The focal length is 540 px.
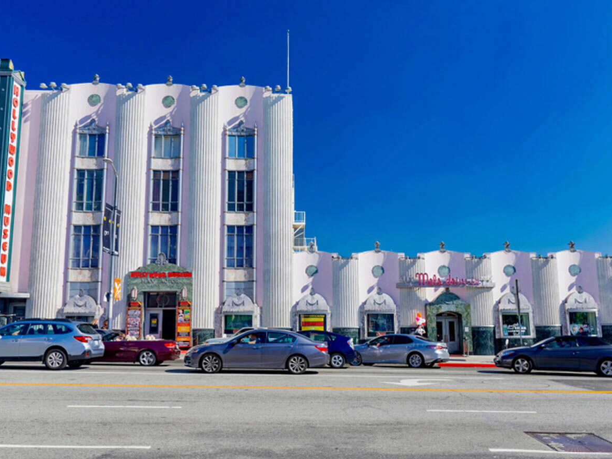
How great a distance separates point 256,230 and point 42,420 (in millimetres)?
22783

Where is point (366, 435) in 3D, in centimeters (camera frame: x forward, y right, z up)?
(795, 89, -305)

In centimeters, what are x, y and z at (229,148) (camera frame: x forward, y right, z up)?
(3192, -459, 485)

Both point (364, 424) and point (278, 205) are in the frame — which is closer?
point (364, 424)

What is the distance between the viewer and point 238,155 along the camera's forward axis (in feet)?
105

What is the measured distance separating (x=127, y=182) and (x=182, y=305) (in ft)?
25.8

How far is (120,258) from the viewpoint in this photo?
30.2 meters

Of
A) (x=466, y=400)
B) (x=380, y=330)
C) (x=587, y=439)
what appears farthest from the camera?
(x=380, y=330)

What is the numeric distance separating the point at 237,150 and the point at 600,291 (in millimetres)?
22154

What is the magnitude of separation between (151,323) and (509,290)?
20312 mm

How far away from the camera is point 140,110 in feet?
103

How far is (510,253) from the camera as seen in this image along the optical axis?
30.7m

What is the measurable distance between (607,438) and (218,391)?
7.50m

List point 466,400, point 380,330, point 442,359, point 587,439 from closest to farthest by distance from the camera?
point 587,439, point 466,400, point 442,359, point 380,330

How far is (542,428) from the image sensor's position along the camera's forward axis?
867 cm

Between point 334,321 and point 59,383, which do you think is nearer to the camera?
point 59,383

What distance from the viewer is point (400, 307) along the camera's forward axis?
98.2ft

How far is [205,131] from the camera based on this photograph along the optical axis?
3146 cm

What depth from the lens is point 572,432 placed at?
844 cm

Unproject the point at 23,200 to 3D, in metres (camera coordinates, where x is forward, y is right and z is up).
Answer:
(30.66, -16.42, 1.68)

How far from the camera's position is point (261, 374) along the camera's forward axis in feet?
51.0

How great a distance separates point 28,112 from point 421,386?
28.4m

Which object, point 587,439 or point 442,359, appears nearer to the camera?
point 587,439
